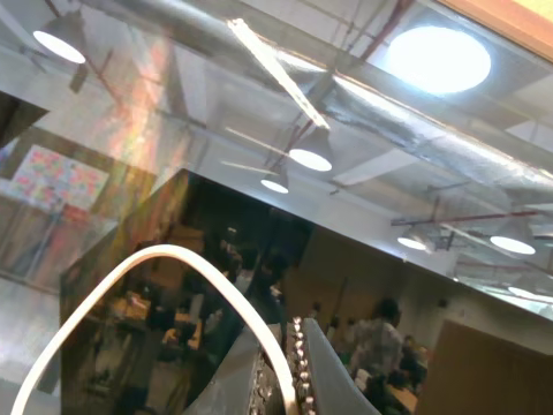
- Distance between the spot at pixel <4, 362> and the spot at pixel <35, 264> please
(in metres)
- Around 0.148 m.
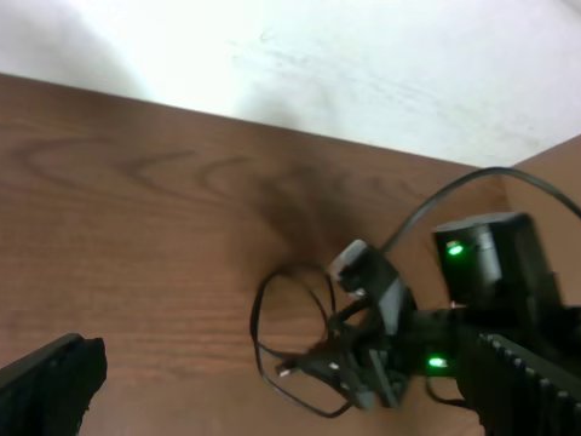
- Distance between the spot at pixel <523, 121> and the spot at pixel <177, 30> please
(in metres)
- Around 0.663 m.
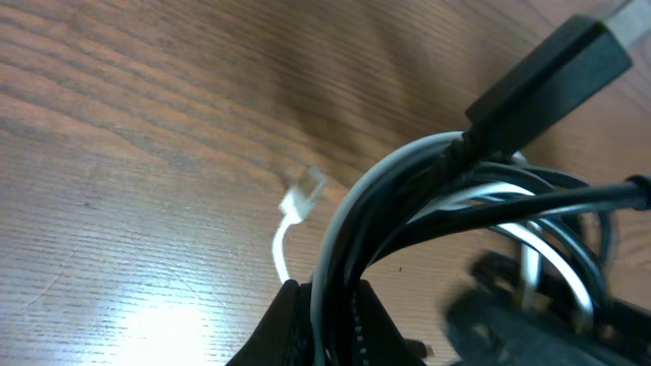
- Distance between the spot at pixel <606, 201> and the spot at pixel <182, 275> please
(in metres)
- Around 0.235 m.
